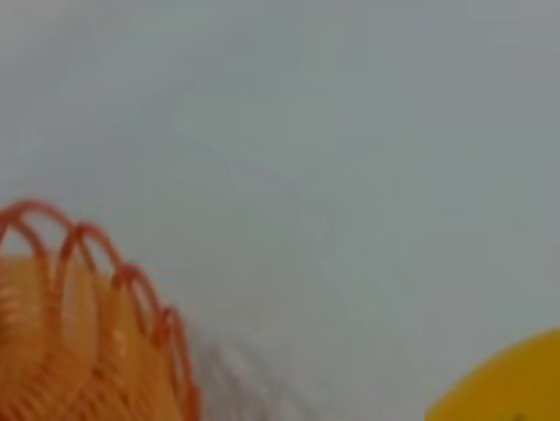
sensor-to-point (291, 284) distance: 13.9 inches
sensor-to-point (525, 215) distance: 13.4 inches
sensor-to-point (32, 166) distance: 18.7 inches
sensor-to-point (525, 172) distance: 14.0 inches
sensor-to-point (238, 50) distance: 19.3 inches
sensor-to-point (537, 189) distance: 13.6 inches
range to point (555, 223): 13.1 inches
